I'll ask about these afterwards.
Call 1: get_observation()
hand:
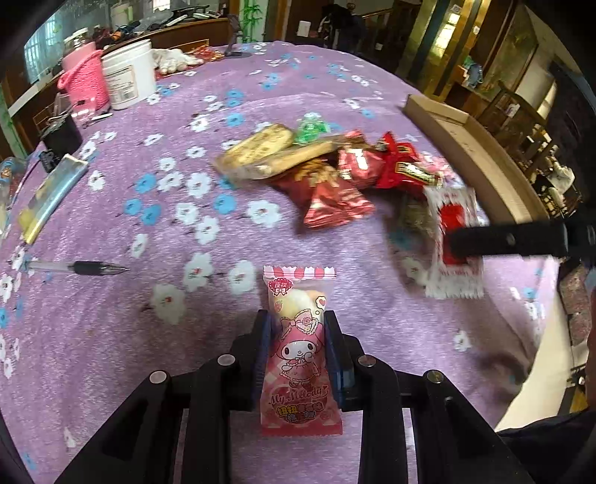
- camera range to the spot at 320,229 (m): 0.165
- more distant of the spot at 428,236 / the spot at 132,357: spot at 428,236
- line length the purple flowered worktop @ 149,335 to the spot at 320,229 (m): 0.137
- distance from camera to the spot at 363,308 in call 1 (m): 0.140
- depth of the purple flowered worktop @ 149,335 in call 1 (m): 0.112
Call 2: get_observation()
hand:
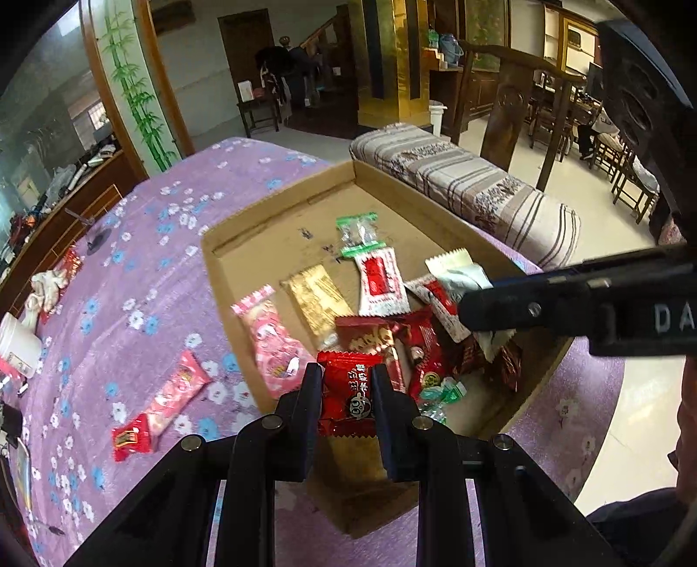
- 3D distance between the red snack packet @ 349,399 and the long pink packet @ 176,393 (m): 0.157
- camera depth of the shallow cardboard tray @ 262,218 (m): 0.288
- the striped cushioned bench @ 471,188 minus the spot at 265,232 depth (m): 0.269
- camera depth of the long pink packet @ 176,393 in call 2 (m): 0.176
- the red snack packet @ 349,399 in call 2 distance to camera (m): 0.109
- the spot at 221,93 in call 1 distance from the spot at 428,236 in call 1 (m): 0.317
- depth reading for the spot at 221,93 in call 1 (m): 0.251
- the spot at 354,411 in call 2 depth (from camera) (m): 0.107
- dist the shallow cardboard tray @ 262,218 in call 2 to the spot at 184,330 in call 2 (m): 0.151
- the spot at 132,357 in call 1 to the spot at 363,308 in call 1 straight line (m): 0.149
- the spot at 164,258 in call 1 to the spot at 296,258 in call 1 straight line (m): 0.090
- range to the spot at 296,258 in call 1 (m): 0.152
